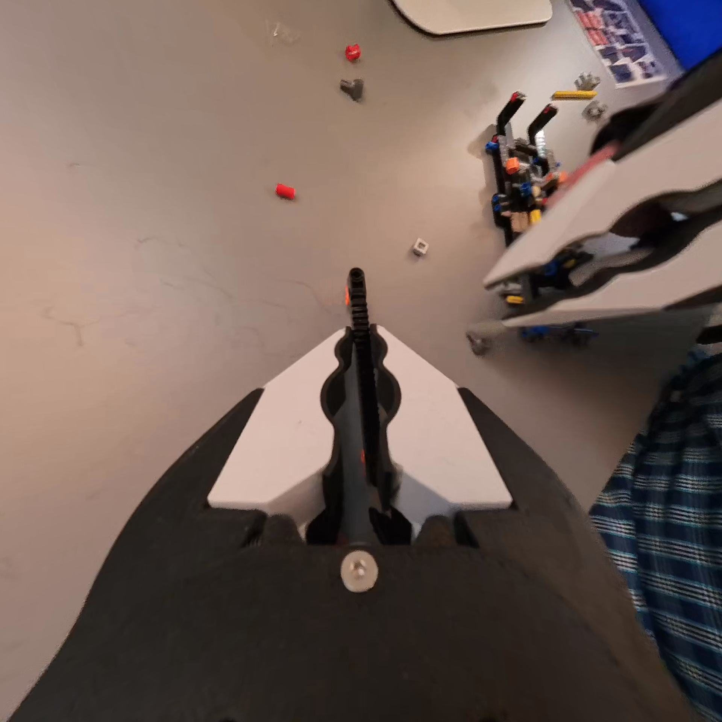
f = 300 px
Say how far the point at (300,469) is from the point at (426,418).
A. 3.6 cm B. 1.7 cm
A.

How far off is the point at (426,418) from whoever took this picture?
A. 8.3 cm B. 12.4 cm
A.

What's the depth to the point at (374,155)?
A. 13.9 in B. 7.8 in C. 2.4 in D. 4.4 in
B.

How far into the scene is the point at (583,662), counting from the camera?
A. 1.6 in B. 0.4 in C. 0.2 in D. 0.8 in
A.

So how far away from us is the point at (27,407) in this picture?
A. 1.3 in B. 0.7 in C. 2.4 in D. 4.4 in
D.

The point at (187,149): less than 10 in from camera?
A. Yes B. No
A.

